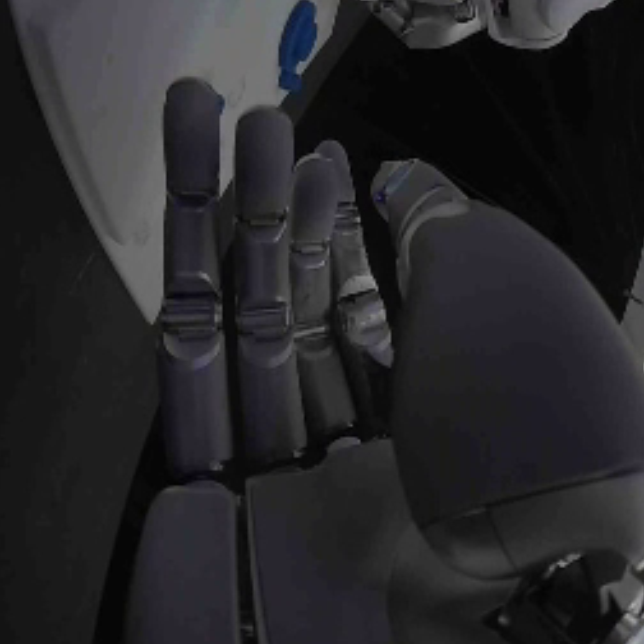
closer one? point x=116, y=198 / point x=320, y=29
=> Point x=116, y=198.
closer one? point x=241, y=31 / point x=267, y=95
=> Point x=241, y=31.
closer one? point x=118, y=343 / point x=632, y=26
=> Point x=118, y=343.
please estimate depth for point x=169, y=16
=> 4.8 inches.
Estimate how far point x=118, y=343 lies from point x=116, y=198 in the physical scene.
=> 5.0 inches.
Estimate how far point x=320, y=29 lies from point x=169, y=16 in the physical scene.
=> 12.4 inches.
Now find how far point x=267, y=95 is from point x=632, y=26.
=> 43.6 inches.
